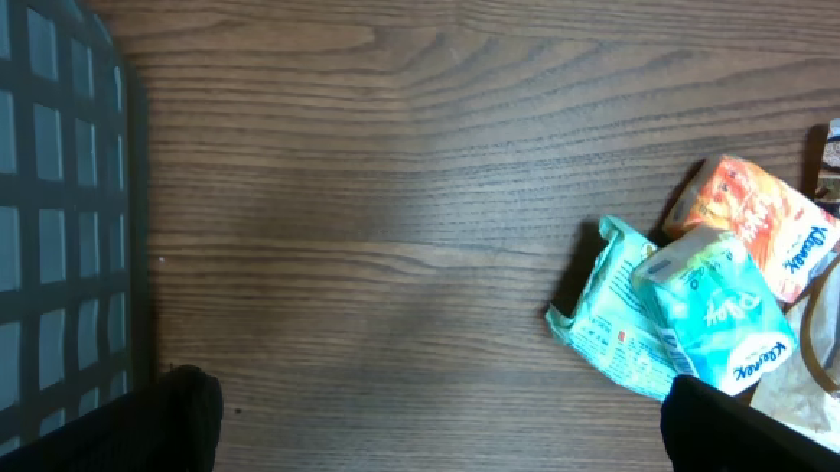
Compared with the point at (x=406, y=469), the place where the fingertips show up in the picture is higher.
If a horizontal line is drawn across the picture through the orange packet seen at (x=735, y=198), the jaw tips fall below it.
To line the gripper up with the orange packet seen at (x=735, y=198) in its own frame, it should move 6.3 inches to the right and 0.9 inches down.
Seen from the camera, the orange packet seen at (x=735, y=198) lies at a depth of 9.9 inches.
